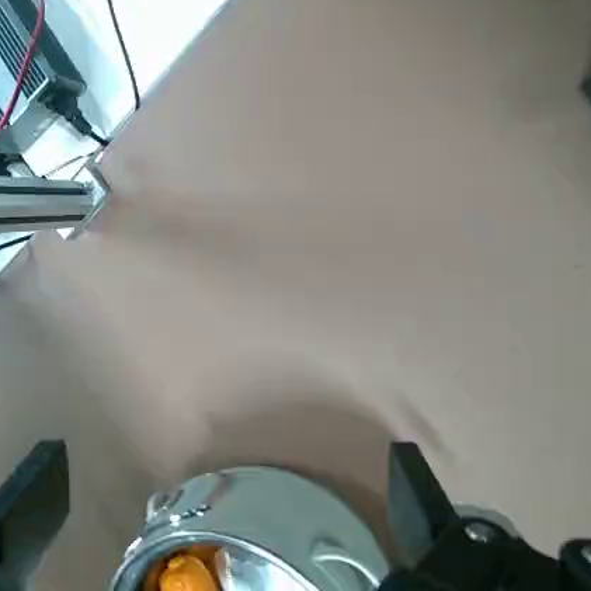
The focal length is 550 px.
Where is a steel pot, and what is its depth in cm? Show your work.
Pixel: (270, 517)
Edge pixels: (143, 528), (367, 528)
Size in pixels = 367 - 143 = 224 px
Real size ≈ 19.6 cm
Depth = focal length · real size / size in pixels = 550 · 19.6 / 224 = 48.1 cm
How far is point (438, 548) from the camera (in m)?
0.092
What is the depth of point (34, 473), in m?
0.119
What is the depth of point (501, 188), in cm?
45.2
